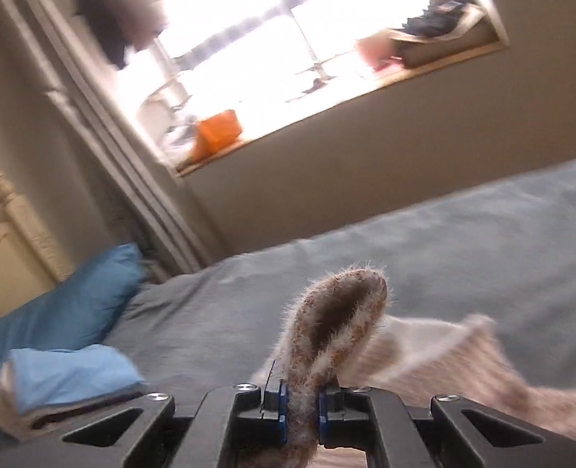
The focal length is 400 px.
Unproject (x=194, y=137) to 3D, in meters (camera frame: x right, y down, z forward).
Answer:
(-0.431, -0.445, 1.787)

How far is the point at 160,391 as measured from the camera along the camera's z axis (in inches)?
25.40

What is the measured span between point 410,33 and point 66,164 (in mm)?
1539

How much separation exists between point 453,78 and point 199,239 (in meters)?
1.228

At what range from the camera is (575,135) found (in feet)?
3.616

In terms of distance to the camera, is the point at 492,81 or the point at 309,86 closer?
the point at 492,81

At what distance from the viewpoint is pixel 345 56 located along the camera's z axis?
1926mm

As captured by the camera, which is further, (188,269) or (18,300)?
(188,269)

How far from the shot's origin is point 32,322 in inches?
37.49

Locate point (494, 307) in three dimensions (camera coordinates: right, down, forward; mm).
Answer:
(246, 84, 429)

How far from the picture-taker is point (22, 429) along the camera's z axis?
515mm

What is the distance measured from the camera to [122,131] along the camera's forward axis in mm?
1626

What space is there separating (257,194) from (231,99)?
73.8 centimetres

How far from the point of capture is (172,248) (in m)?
1.642

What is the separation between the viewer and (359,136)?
1.422 meters

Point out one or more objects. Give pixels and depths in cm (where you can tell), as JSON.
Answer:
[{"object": "grey-blue bed sheet", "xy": [523, 254], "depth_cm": 47.1}, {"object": "bright window", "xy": [307, 11]}, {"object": "fuzzy brown-and-cream knit garment", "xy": [442, 367], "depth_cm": 36.9}, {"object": "dark blue duvet", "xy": [11, 330], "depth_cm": 92.8}]

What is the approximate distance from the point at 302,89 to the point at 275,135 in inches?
27.08

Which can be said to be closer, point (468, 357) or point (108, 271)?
point (468, 357)
